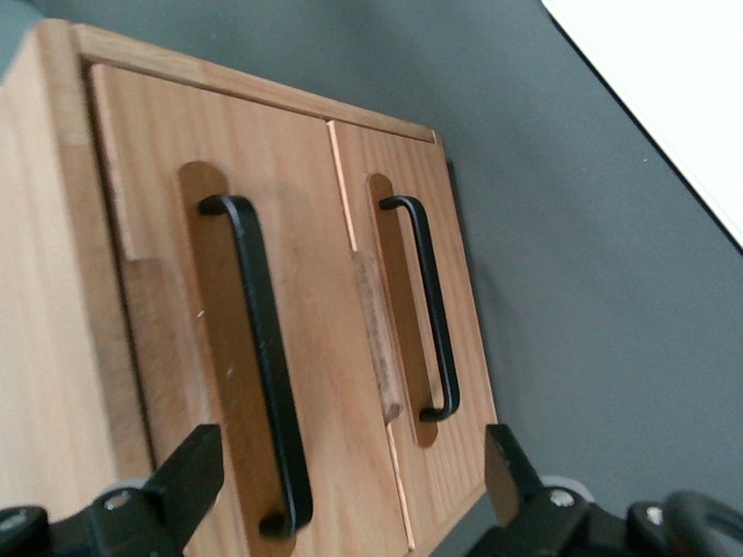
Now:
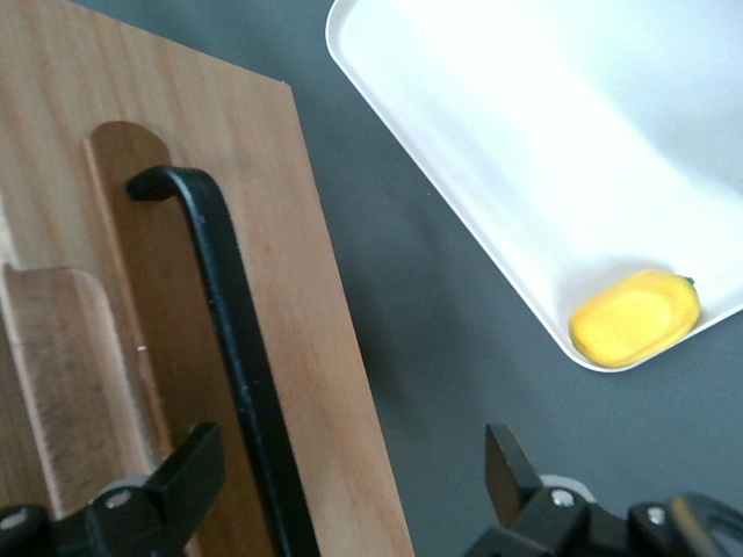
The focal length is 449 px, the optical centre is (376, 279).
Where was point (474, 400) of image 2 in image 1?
[678, 399]
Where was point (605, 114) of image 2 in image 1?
out of view
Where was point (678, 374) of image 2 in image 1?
out of view
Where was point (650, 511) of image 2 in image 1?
on the gripper
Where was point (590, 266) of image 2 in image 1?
out of view
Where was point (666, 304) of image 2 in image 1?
out of view
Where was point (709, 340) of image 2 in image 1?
out of view
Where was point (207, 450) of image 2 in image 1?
on the gripper
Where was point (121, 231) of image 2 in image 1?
moved
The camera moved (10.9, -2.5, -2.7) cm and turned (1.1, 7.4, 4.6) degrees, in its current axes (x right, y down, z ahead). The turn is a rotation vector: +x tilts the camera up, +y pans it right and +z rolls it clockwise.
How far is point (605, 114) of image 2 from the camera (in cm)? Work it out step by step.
Match in image 1: out of view, so can't triangulate
Depth ~ 31.5 cm
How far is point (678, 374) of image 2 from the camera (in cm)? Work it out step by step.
Match in image 1: out of view, so can't triangulate
Depth ~ 31.5 cm
